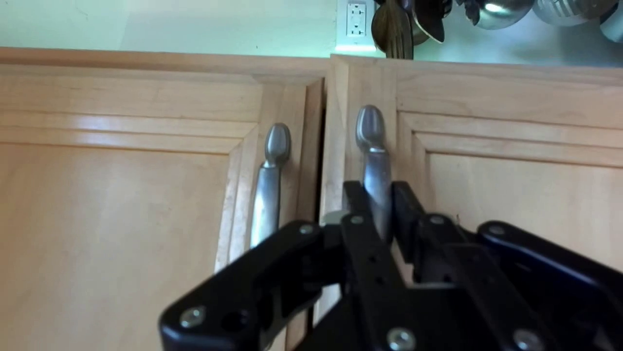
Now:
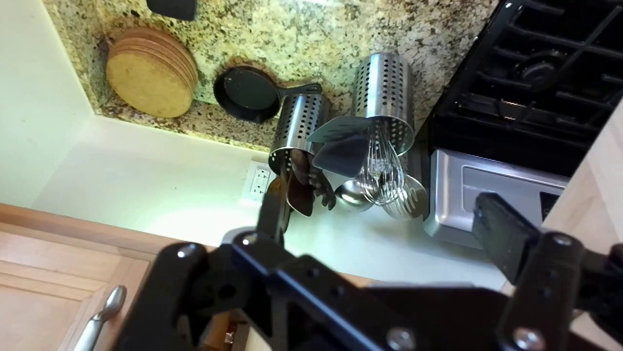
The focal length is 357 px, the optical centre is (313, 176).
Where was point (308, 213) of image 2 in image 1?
[441, 38]
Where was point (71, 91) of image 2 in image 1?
out of view
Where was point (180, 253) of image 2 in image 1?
on the gripper
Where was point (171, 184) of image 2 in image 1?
[251, 43]
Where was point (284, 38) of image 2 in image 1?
out of view
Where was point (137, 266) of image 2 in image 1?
[291, 94]
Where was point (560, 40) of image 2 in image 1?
out of view
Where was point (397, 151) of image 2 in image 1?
out of view
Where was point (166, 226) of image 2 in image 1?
hidden
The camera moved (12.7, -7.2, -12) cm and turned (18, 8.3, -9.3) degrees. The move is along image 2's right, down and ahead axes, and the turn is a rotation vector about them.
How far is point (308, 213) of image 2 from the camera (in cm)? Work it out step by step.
In image 1: (441, 38)
Lens distortion: small
With the camera's turn undone = (441, 38) rotated by (-18, -8.3, 9.3) degrees = (389, 175)
Disparity in x = 389 - 308 = 81 px
Pixels from centre = 389 - 313 = 76 px
Depth = (focal length * move right - pixels from centre * move ahead) / disparity = (357 * 12.7 - 76 * (-12)) / 81 = (4533.9 - (-912)) / 81 = 5445.9 / 81 = 67.2 cm
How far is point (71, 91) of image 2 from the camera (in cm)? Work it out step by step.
In image 1: out of view, so can't triangulate
Estimated depth ~ 73.9 cm
